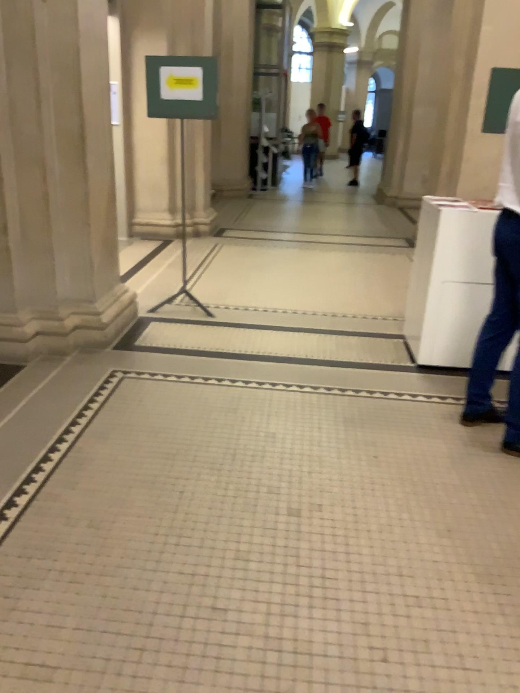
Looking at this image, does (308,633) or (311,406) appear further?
(311,406)

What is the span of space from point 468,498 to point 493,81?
3.02 metres

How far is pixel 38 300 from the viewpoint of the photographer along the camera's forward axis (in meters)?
3.60

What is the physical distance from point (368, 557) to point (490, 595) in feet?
1.32

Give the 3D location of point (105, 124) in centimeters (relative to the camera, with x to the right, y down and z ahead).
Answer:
(-95, -133, 361)

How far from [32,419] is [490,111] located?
3.52 meters

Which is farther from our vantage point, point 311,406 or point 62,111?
point 62,111

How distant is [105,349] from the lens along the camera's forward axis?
3.72 meters

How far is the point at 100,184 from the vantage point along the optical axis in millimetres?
3658

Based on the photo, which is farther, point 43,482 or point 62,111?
point 62,111

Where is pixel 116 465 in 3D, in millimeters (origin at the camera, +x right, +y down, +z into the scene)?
(-615, 547, 2518)

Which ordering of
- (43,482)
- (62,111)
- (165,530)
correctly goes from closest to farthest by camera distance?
1. (165,530)
2. (43,482)
3. (62,111)

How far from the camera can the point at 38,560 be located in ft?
6.45

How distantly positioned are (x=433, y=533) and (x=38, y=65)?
309 centimetres

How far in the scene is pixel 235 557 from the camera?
79.5 inches

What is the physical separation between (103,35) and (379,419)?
8.93 feet

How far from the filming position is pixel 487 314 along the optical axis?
3.02 meters

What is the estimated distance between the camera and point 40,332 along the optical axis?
354 cm

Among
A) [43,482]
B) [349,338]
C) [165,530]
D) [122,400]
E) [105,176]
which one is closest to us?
[165,530]

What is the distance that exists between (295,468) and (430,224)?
70.5 inches

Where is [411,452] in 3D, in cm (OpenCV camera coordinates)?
(71, 53, 272)

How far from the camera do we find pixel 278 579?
1.93 meters

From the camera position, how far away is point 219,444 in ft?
8.95
